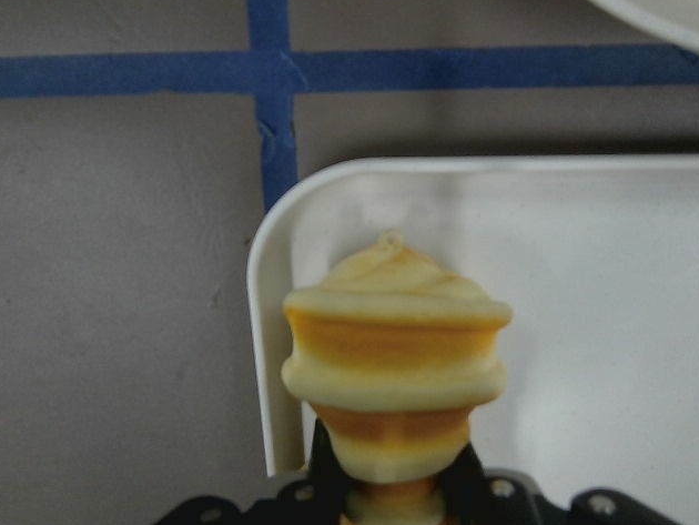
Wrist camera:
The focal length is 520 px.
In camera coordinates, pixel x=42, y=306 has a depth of 15.8 cm.
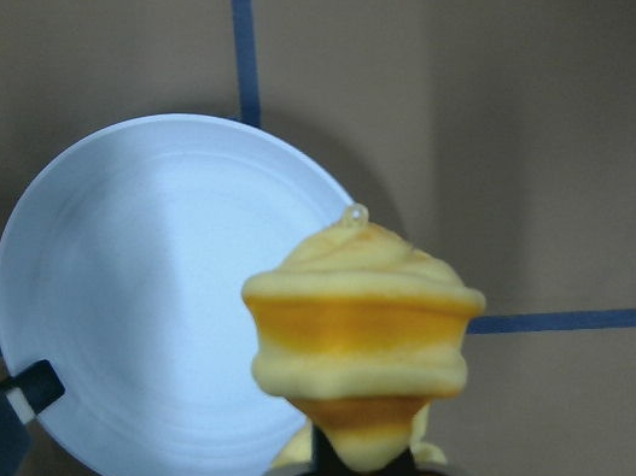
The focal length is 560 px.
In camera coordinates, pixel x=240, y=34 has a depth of 27.7 cm.
